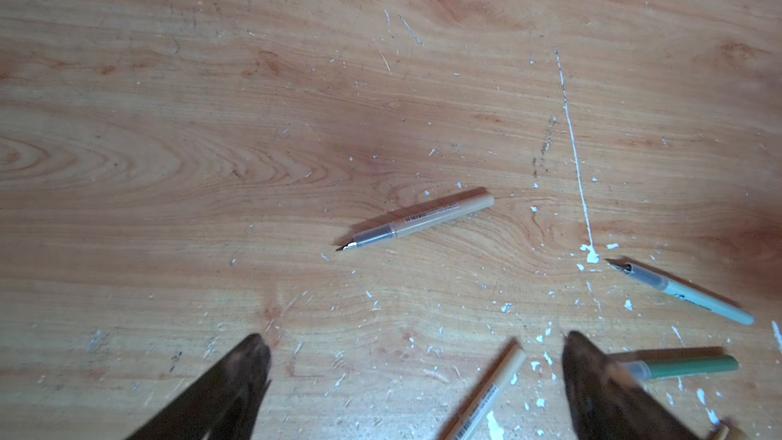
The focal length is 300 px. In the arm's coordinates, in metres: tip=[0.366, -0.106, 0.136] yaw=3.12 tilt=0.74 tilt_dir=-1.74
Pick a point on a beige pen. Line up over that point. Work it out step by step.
Beige pen: pixel (460, 434)
Going straight down, the gripper lands at: (382, 303)
Gap right in the image ≈ 0.051 m
Gap up in the image ≈ -0.075 m
Image right, in the arm's axes = (cos(yaw), sin(yaw)) = (cos(3.12), sin(3.12)) = (-1.000, 0.022)
Image up, in the arm's axes = (-sin(yaw), cos(yaw)) = (-0.022, -1.000)
Move = gap right × image right + gap up × image up = 0.051 × (-1.000, 0.022) + (-0.075) × (-0.022, -1.000) = (-0.049, 0.076) m
Goal = tip + move = (0.366, -0.106) + (-0.049, 0.076) = (0.317, -0.030) m
Distance to move = √((-0.049)² + 0.076²) = 0.090 m
Lined up before moving (within 0.02 m)? 0.090 ≥ 0.02, so no
